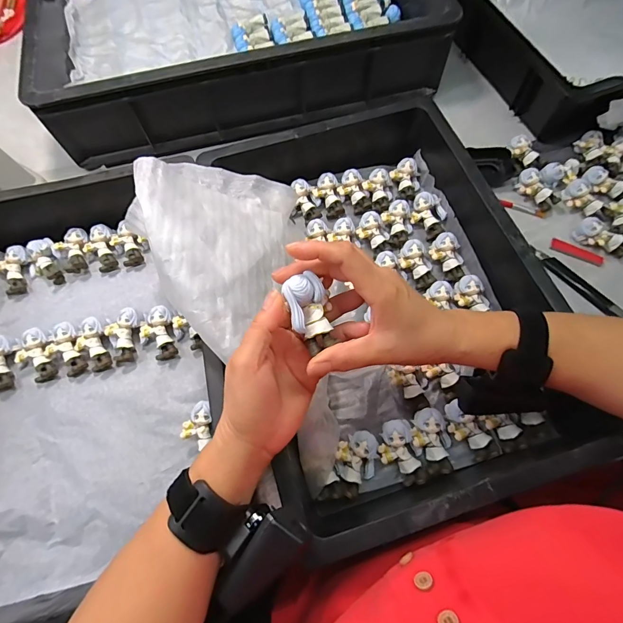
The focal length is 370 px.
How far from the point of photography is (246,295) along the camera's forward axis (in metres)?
0.343

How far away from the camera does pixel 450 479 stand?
36.6 centimetres

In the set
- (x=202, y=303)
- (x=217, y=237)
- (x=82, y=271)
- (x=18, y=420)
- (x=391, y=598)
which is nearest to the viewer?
(x=391, y=598)

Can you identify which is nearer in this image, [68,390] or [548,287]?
[548,287]

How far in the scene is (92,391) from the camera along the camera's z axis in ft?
1.339

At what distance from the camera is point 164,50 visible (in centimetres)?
59.3

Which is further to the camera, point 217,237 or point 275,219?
point 275,219

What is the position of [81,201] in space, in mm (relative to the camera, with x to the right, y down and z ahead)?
(-291, -139, 464)

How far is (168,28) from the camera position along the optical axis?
1.972ft

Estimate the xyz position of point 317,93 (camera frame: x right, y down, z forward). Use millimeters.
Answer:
(9, -315, 528)

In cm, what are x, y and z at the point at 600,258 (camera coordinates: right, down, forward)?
(36.1, -6.6, 45.6)

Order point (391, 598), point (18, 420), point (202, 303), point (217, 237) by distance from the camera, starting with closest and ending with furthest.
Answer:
1. point (391, 598)
2. point (202, 303)
3. point (217, 237)
4. point (18, 420)

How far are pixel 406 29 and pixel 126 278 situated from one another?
485mm

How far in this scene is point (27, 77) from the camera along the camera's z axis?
1.492 ft

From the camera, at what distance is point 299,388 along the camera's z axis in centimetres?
29.0

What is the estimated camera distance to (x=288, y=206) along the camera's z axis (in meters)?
0.433

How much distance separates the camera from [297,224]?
50.4cm

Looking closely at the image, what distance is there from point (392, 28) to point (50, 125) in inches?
18.36

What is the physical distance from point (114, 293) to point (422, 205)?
1.344 feet

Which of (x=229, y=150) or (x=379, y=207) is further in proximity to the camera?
(x=379, y=207)

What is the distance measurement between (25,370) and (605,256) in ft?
2.339

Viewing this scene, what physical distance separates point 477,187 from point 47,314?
53.0 cm

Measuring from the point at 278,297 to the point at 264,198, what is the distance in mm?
198
